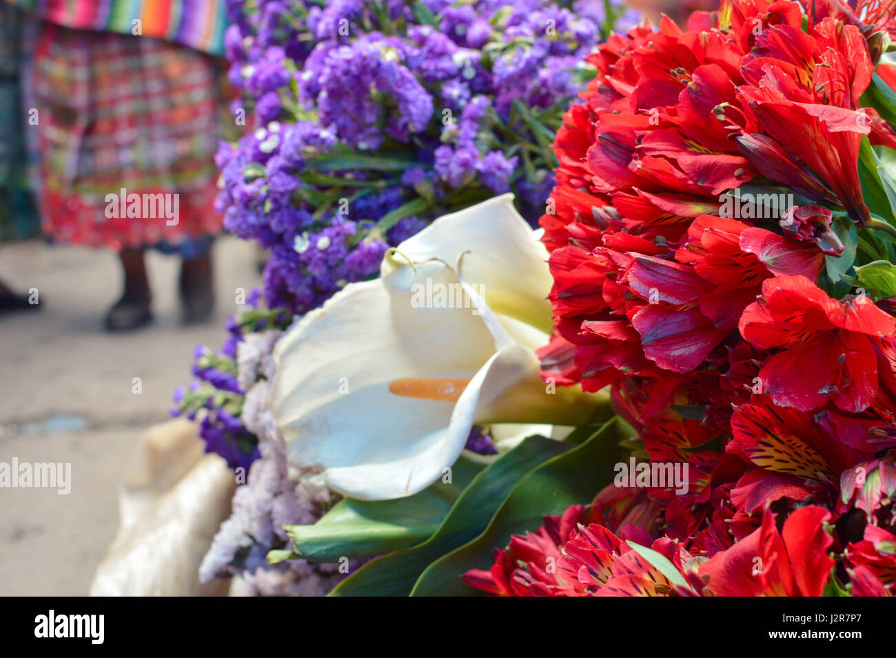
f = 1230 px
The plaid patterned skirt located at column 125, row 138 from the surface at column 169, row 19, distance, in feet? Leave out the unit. 1.2
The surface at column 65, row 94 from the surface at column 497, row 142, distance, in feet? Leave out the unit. 6.8
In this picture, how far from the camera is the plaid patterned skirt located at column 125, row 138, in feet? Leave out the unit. 11.7
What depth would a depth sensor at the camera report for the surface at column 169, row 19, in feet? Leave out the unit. 11.3
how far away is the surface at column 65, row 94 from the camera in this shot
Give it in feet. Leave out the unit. 11.5
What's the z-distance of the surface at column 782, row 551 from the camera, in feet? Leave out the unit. 4.2
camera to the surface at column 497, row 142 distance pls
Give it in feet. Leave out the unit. 6.0
